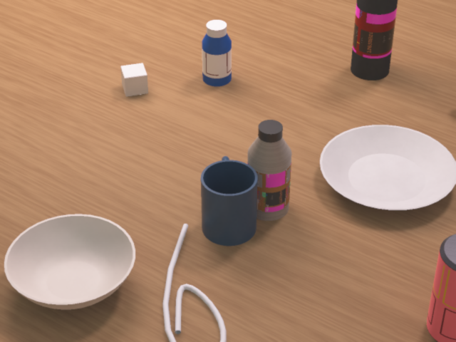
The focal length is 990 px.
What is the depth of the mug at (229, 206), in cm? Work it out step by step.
True size ≈ 10.8 cm
Opposite edges: (229, 158), (229, 245)
Size in the image = 245 − 158 = 87 px
Distance from the camera = focal length × true size ÷ size in the image = 990 × 10.8 ÷ 87 = 122.9 cm
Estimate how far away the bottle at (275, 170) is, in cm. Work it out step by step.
True size ≈ 4.4 cm
Opposite edges: (255, 170), (290, 170)
Size in the image = 290 − 255 = 35 px
Distance from the camera = focal length × true size ÷ size in the image = 990 × 4.4 ÷ 35 = 124.5 cm
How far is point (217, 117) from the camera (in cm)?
144.7
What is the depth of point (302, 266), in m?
1.207
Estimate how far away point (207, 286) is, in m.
1.180
